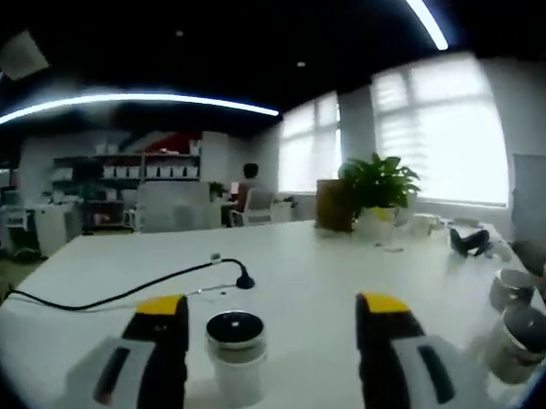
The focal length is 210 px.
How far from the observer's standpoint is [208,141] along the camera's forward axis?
15.942 ft

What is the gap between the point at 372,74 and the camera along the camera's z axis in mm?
2175

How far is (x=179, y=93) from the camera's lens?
122.65 inches

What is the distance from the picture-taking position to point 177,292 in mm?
318

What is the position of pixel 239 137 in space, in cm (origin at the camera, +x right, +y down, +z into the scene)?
(-92.6, -184.2, 527.3)

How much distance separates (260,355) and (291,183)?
396.2 centimetres

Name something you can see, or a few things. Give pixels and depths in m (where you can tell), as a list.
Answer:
- smooth white tabletop [316, 268]: 0.467 m
- black cable [132, 290]
- seasoning bottle [236, 356]: 0.107 m
- potted plant [377, 193]: 0.760 m

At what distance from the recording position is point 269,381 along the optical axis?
0.143 m

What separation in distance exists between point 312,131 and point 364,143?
119.2 centimetres

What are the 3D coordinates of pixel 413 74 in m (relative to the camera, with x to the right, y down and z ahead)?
(1.770, -1.653, 1.683)

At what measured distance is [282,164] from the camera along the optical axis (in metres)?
4.254

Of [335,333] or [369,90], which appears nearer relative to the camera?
[335,333]

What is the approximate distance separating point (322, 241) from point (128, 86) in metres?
3.945

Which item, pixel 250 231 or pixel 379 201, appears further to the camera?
pixel 250 231

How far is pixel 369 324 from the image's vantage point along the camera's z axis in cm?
6.9

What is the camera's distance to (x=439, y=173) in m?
1.645

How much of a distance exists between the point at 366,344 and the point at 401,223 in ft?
4.002

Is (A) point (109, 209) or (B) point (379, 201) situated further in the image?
(A) point (109, 209)
